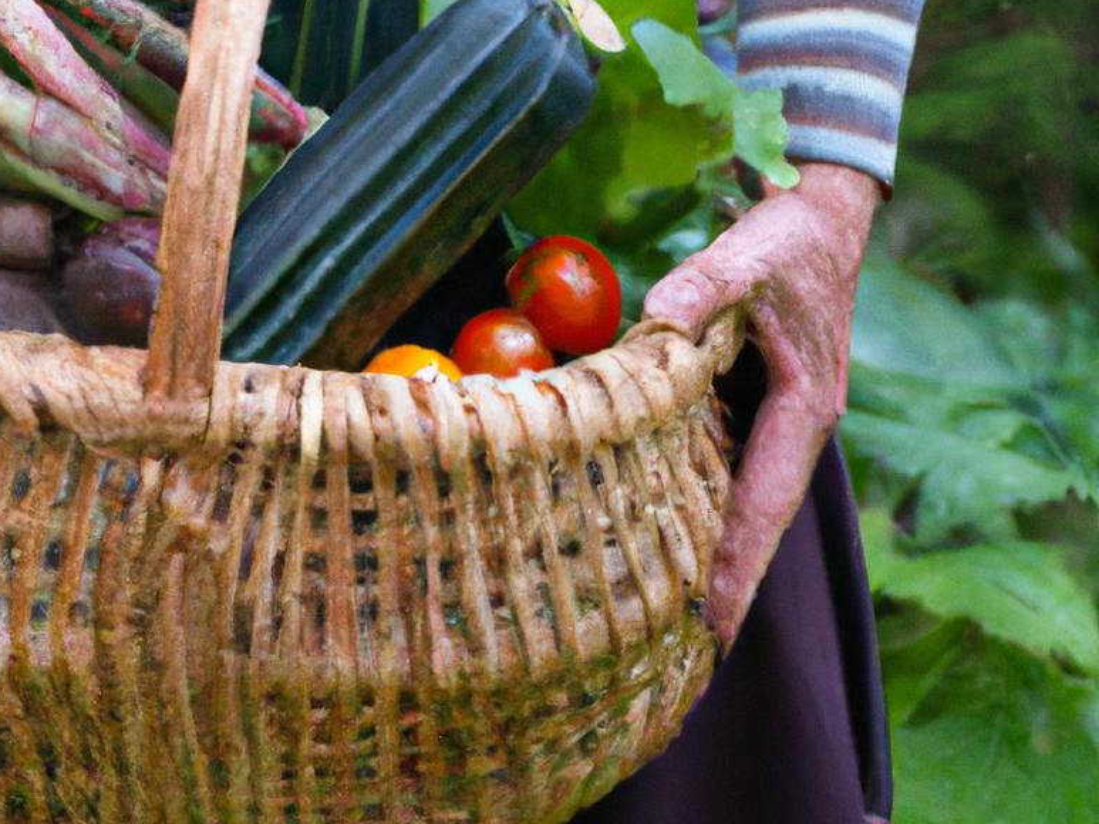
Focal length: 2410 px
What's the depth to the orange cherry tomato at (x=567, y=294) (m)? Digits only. 0.972
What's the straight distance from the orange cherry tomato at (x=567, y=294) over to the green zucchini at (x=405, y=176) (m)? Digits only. 0.084
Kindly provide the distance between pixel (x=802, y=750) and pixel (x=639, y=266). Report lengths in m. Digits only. 0.220
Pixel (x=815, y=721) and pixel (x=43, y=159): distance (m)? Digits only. 0.406
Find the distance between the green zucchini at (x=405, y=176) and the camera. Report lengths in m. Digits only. 0.951
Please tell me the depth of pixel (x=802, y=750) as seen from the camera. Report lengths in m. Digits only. 1.028
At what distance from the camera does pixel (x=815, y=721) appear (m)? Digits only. 1.033
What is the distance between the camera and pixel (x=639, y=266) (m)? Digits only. 1.067
